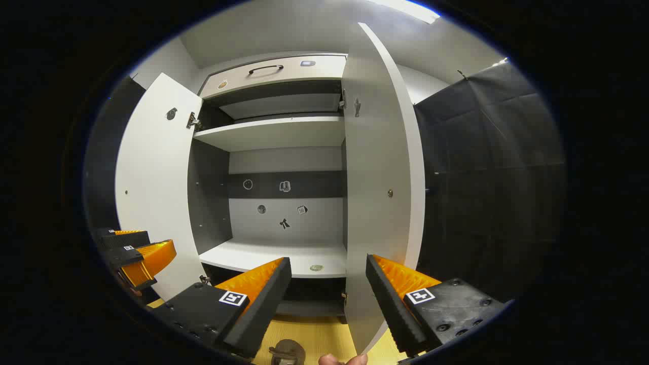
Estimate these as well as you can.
### The point at (x=441, y=160) or the point at (x=389, y=119), farther from camera?
the point at (x=441, y=160)

### The point at (x=299, y=166) or the point at (x=316, y=99), farther from camera?
the point at (x=299, y=166)

### The point at (x=263, y=209) or the point at (x=441, y=205), farther from camera?
the point at (x=441, y=205)

### i need the depth for the point at (x=436, y=267)
No need to be exact.
734 mm

### How far does the point at (x=441, y=205) sit from the point at (x=441, y=160)? No need to be exact.
318 mm

